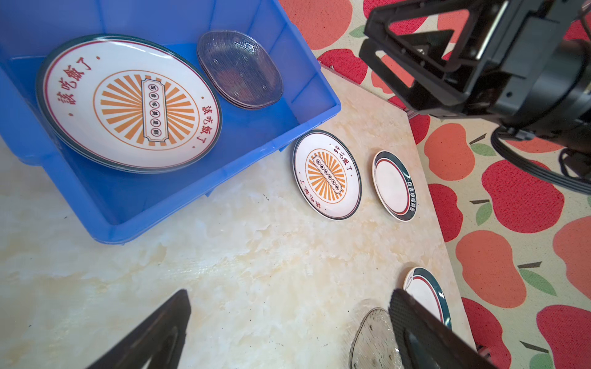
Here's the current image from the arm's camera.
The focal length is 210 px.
How much left-right adjustment before the fingers are lined up with the blue plastic bin near (118, 204)?
Left 19.2 cm

What is the remaining forward travel for the fingers to reach the blue plastic bin near (118, 204)?
13.7 cm

